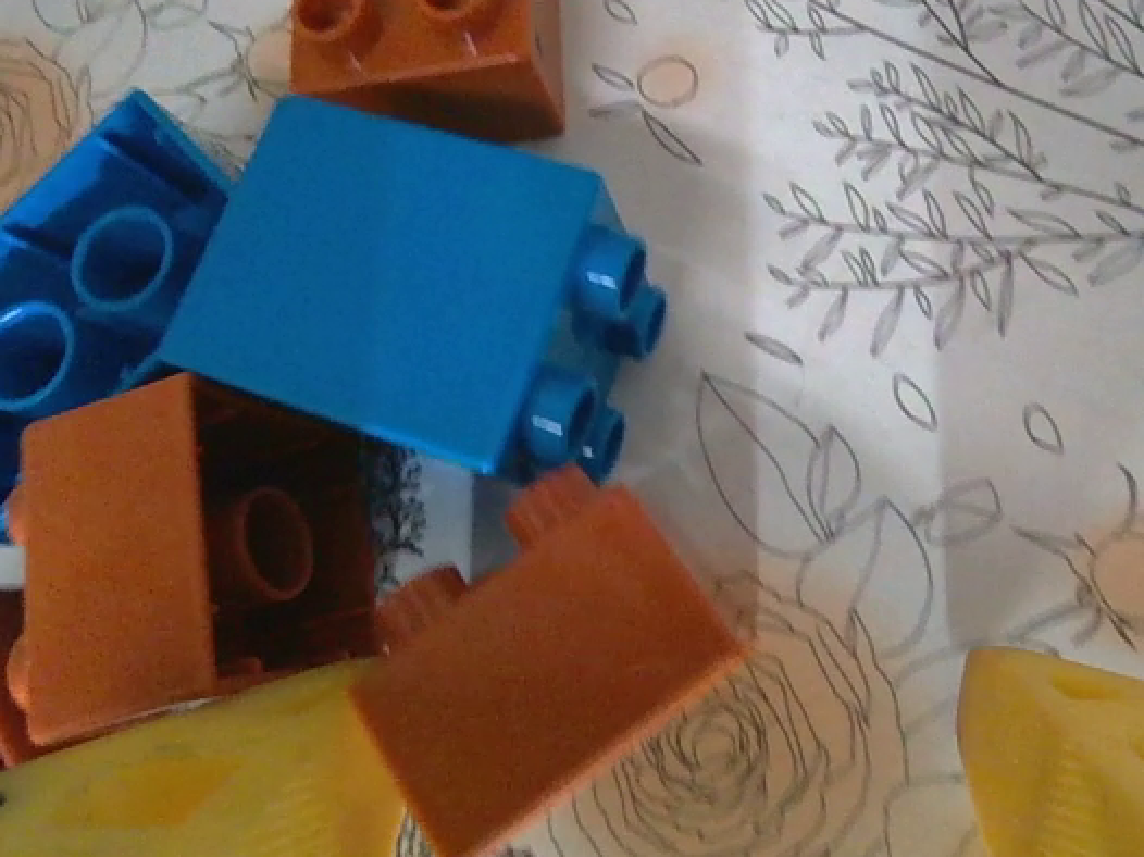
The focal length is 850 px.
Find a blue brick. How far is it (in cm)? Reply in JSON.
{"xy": [388, 286], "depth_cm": 8.4}
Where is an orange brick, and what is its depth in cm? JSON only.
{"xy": [551, 666], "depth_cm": 7.3}
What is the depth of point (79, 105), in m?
0.14
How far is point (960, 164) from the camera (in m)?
0.11
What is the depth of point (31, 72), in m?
0.14
